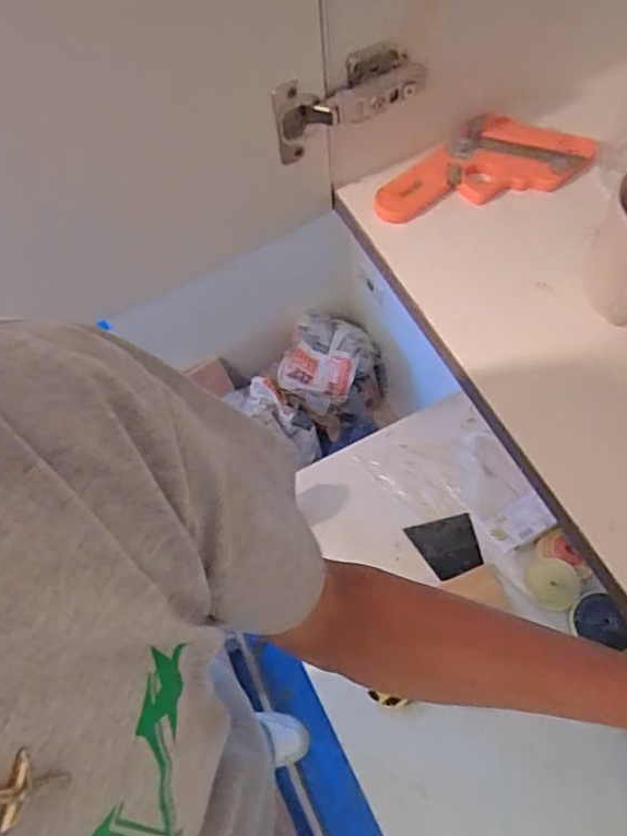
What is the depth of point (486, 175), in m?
0.50
